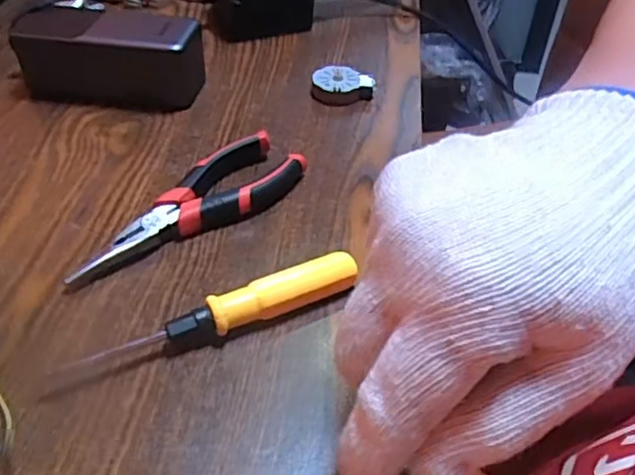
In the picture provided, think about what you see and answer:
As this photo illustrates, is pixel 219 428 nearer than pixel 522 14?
Yes

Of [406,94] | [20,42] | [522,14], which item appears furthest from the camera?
[522,14]

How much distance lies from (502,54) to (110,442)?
1745 millimetres

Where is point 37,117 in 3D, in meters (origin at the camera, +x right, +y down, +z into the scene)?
(-0.205, -0.088, 0.449)

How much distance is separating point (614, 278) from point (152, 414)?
0.663 feet

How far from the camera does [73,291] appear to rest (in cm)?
32.8

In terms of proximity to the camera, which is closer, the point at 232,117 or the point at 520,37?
the point at 232,117

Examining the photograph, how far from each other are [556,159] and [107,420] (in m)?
0.22

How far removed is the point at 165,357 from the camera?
0.987 feet

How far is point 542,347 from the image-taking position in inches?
7.34

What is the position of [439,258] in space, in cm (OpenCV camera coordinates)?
(3.5, 0.6, 17.8)

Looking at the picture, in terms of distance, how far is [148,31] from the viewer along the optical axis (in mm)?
438

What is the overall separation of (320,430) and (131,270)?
5.54 inches

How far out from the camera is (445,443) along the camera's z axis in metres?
0.19

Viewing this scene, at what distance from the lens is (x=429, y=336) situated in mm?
178

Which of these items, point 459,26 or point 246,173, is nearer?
point 246,173

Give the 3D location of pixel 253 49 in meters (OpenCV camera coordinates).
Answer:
(-0.055, -0.161, 0.526)

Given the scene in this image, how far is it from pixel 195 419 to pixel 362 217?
0.527ft

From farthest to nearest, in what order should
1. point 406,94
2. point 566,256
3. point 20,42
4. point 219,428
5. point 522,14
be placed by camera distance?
point 522,14
point 406,94
point 20,42
point 219,428
point 566,256

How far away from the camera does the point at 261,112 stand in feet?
1.50

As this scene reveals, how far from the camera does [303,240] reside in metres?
0.36

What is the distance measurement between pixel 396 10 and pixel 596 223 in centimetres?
44.2

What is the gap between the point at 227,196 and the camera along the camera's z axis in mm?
365
